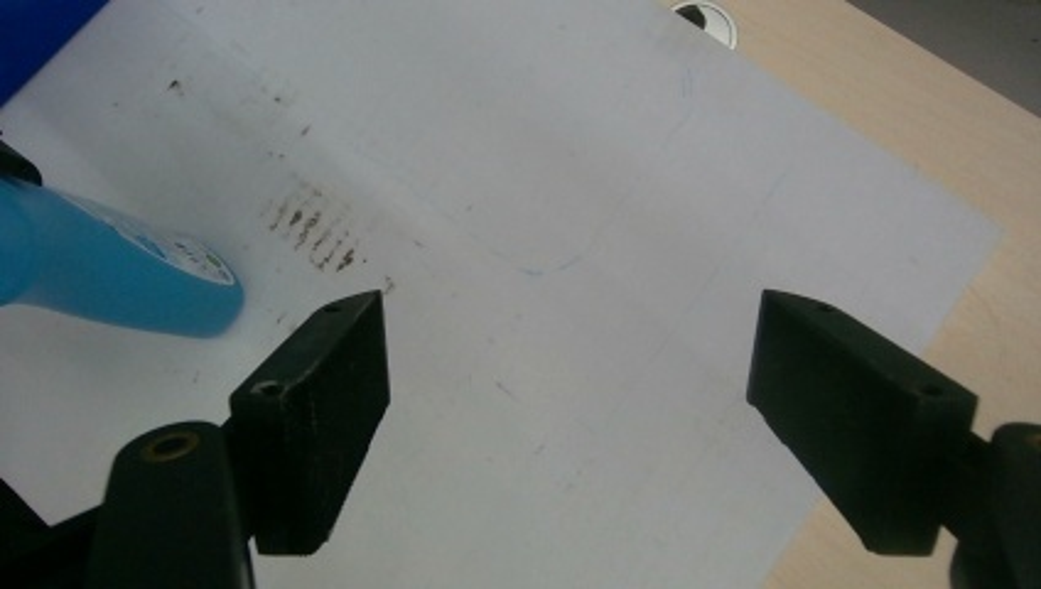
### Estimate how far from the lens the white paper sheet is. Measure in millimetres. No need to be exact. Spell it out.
Three hundred thirty-eight millimetres

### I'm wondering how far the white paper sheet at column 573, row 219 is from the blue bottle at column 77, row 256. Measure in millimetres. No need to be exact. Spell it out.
Two hundred forty-nine millimetres

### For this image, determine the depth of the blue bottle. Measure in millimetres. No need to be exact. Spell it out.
Two hundred eighteen millimetres

